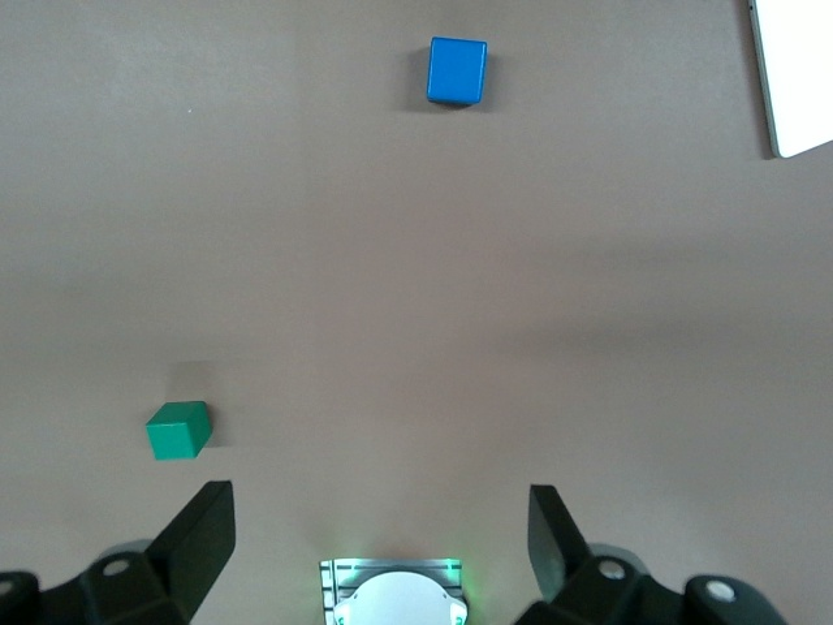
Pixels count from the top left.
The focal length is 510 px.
[request] How far to the side of the end effector does the blue block at pixel 458,59 lie in centimetres? A rough figure will do. Answer in a sentence.
[reply] I need to move sideways to line up with the blue block at pixel 458,59, and the move is 5 centimeters to the right.
[request] What vertical jog, in the gripper frame, puts the fingertips in line with the blue block at pixel 458,59 in centimetres? A rough figure will do. Answer in a sentence.
[reply] The TCP, moving up or down in the tool frame to center on the blue block at pixel 458,59, needs to go 25 centimeters up.
[request] would 20 centimeters of forward travel leave the gripper short of the blue block at pixel 458,59
Answer yes or no.
[reply] yes
